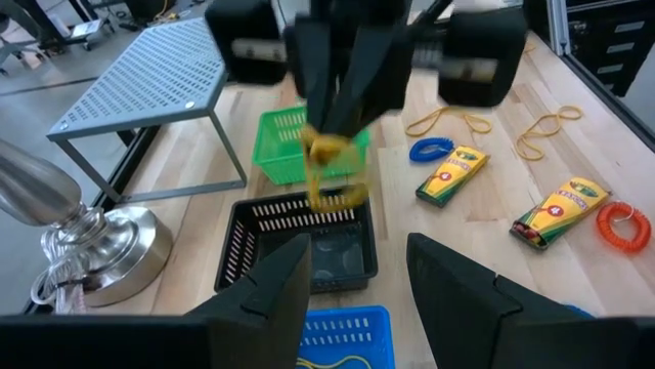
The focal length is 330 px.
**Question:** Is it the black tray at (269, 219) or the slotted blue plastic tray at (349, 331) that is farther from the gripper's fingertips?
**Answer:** The black tray

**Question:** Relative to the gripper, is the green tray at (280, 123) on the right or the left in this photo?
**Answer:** Left

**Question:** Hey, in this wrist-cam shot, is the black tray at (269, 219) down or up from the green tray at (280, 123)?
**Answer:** Down

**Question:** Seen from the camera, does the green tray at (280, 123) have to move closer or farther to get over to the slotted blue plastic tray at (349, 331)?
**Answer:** Closer

